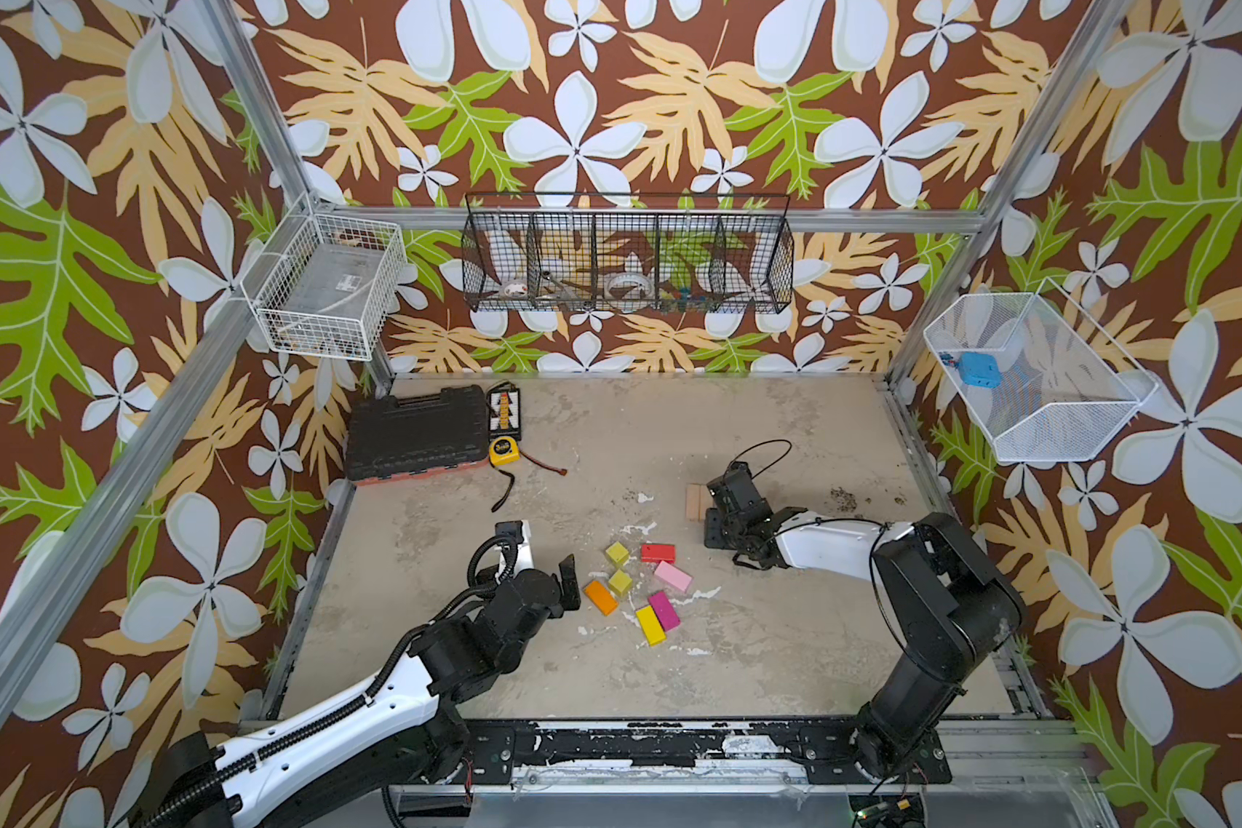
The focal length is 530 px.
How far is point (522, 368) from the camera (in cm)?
125.8
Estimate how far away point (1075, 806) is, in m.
0.721
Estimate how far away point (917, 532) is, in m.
0.536
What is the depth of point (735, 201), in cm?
94.1
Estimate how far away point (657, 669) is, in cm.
83.4
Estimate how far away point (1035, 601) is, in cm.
85.0
